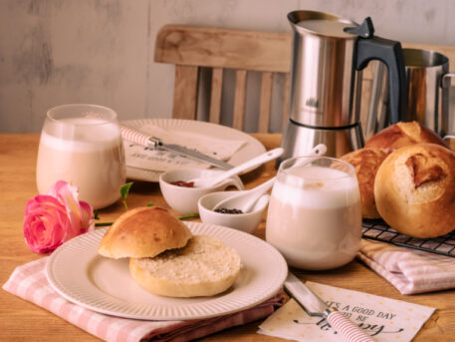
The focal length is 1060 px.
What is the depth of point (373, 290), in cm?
95.6
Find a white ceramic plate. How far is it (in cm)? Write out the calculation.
Position in the image: (142, 304)
Edges: (49, 280), (286, 276)
Span in pixels = sqrt((286 - 49)^2 + (280 - 276)^2) = 237 px
True span: about 20.1 cm
Distance from the camera = focal length * true span / span in pixels = 1060 * 20.1 / 237 = 89.9 cm
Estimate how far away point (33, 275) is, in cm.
91.0
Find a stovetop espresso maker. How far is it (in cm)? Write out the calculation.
Position in the image: (336, 81)
Edges: (304, 153), (351, 21)
Span in pixels = sqrt((351 - 304)^2 + (153 - 21)^2) = 140 px
True span: about 15.8 cm
Distance from the camera = focal length * true span / span in pixels = 1060 * 15.8 / 140 = 119.6 cm
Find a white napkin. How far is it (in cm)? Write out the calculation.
Position in the image: (177, 139)
Edges: (124, 152), (245, 143)
Span in pixels = sqrt((245 - 124)^2 + (152 - 143)^2) = 121 px
True span: about 14.4 cm
Distance from the camera = focal length * true span / span in pixels = 1060 * 14.4 / 121 = 126.1 cm
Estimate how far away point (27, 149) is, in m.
1.282
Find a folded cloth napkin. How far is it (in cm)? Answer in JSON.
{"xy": [431, 269], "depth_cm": 96.4}
